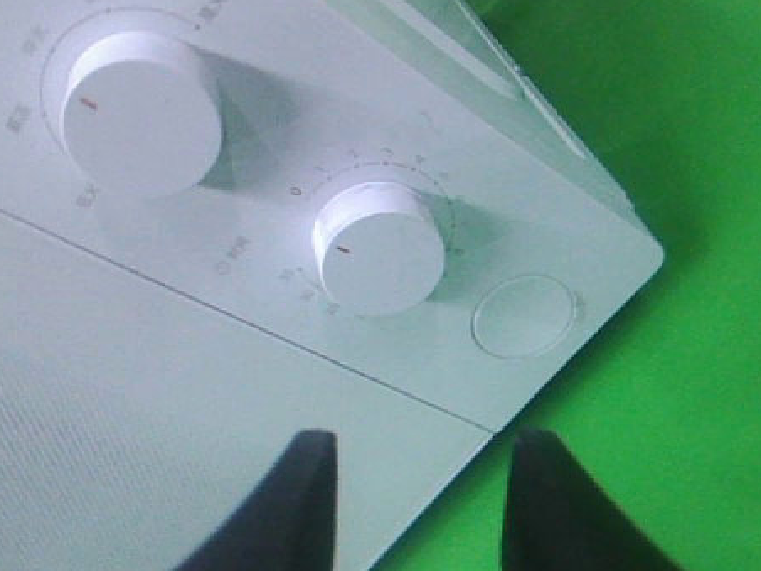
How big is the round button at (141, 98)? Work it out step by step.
Actual size ~ 3.9 cm
Opposite edges: (141, 32), (141, 196)
Size in the image = 196 - 32 = 164 px
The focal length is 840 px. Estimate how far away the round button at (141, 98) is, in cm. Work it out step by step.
Depth = focal length * actual size / size in the image = 840 * 3.9 / 164 = 20.0 cm
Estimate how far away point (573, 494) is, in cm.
10.0
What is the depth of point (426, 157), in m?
0.237
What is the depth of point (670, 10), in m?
0.376
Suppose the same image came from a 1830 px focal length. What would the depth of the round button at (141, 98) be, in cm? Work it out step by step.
Depth = focal length * actual size / size in the image = 1830 * 3.9 / 164 = 43.5 cm
